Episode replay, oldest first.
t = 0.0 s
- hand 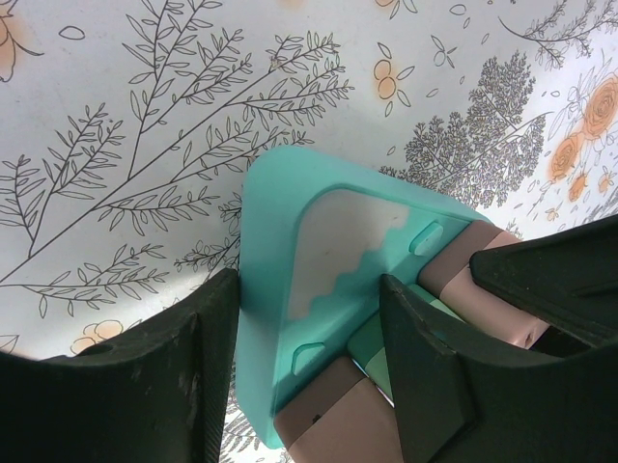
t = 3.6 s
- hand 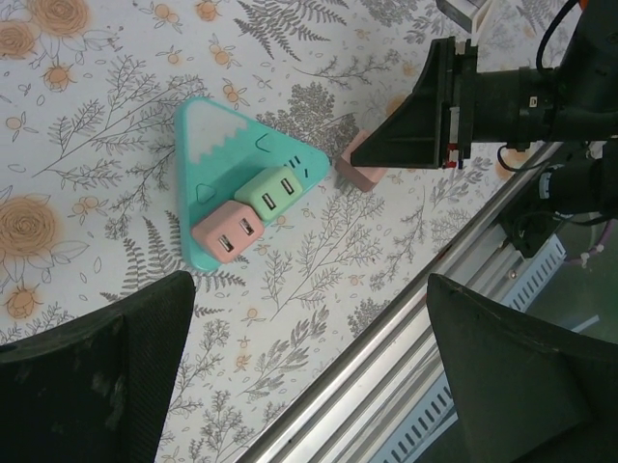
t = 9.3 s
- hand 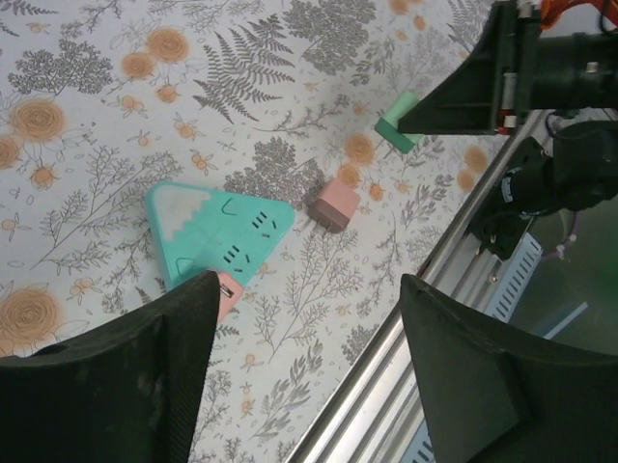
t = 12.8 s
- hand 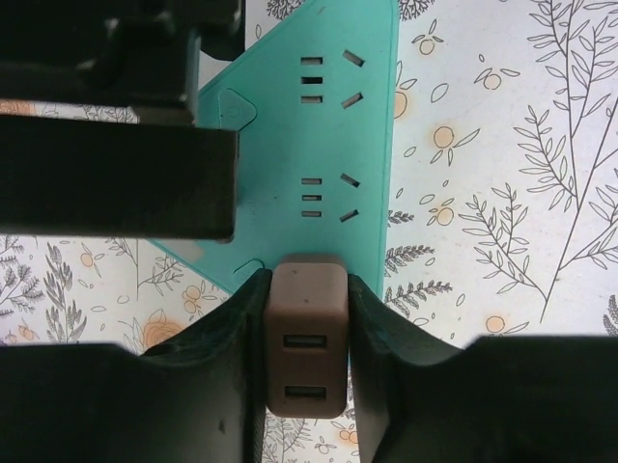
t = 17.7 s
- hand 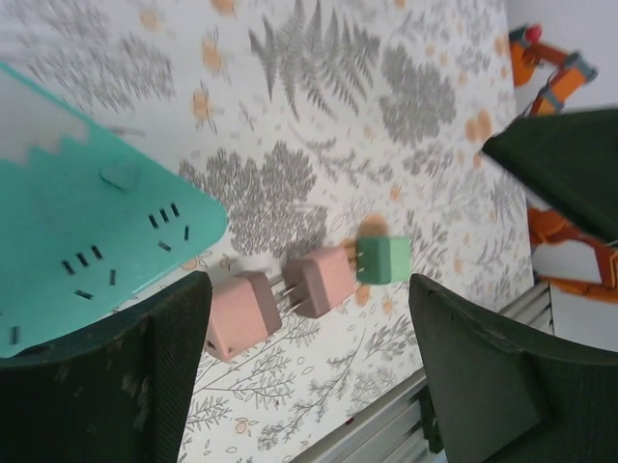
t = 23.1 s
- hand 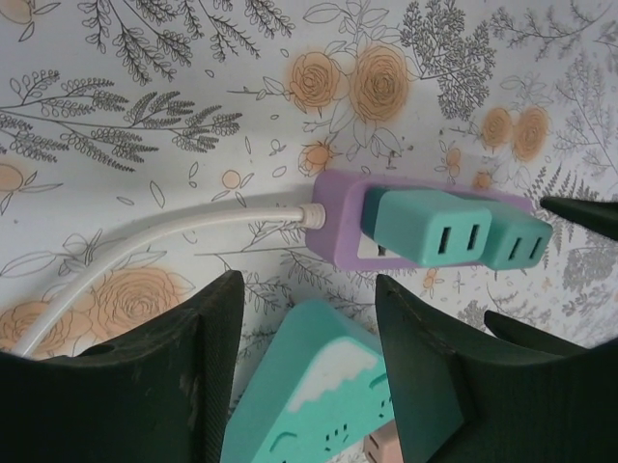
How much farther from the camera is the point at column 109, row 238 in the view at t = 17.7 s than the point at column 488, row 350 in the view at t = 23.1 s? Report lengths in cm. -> 9.9
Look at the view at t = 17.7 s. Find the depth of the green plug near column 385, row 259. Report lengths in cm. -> 31.6
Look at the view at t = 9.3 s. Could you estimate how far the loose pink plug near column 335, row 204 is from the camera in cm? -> 39.5
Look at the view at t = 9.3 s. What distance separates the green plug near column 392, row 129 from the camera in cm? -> 35.3
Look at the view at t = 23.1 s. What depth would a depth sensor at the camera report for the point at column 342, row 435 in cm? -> 23.5
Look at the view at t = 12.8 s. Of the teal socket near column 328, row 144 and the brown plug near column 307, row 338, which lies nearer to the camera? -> brown plug
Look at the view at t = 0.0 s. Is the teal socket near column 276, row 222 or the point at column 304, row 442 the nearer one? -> teal socket near column 276, row 222
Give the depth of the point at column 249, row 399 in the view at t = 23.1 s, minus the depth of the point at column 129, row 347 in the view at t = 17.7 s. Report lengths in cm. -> 12.4
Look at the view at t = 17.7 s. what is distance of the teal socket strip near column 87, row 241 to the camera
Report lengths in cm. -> 16.5
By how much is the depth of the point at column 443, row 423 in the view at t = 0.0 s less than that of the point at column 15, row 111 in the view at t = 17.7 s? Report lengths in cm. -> 6.7
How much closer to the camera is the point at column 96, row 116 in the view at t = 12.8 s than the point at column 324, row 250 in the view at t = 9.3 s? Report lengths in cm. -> 20.5
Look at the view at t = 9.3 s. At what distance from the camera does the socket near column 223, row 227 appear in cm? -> 34.0
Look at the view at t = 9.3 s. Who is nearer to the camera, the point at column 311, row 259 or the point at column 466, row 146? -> point at column 311, row 259
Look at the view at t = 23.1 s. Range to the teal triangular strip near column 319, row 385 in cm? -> 19.3
